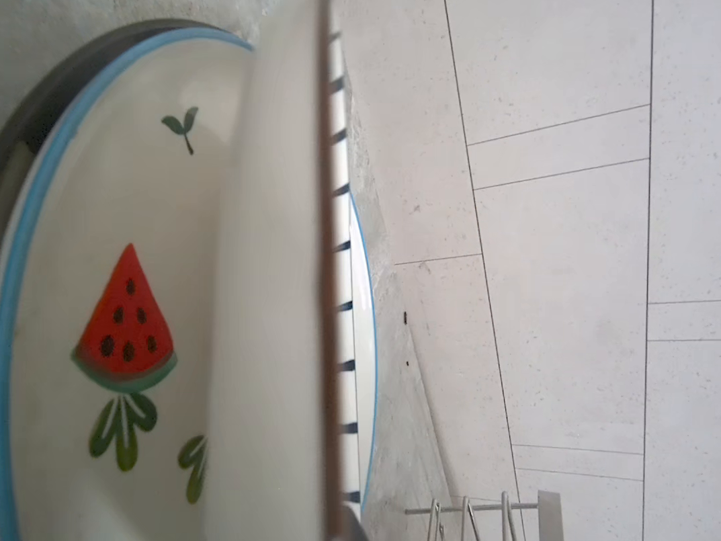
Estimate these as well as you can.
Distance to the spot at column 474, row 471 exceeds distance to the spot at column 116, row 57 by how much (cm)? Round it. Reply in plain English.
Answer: The spot at column 474, row 471 is more remote from the camera than the spot at column 116, row 57 by 49 cm.
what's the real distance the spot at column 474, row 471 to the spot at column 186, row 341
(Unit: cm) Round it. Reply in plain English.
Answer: As the crow flies, the spot at column 474, row 471 to the spot at column 186, row 341 is 55 cm.
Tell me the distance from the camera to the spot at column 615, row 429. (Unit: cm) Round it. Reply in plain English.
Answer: The range from the camera to the spot at column 615, row 429 is 51 cm.
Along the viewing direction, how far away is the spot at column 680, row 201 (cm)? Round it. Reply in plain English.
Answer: Relative to the camera, the spot at column 680, row 201 sits at a depth of 39 cm.
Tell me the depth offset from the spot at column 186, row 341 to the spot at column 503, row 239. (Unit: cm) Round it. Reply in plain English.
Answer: In this image, the spot at column 503, row 239 is behind the spot at column 186, row 341 by roughly 31 cm.
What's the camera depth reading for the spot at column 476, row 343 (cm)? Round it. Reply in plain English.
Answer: The spot at column 476, row 343 has a depth from the camera of 50 cm.
